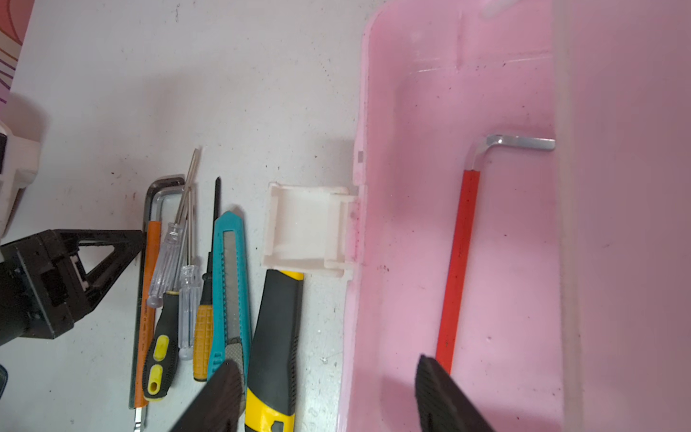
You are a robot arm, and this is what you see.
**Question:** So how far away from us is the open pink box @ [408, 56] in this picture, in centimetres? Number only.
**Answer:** 23.3

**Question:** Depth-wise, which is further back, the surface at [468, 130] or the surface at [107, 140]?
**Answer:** surface at [107, 140]

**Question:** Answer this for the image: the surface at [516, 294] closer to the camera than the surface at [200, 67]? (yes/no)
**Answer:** yes

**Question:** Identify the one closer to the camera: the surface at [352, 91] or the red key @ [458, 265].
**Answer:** red key @ [458, 265]

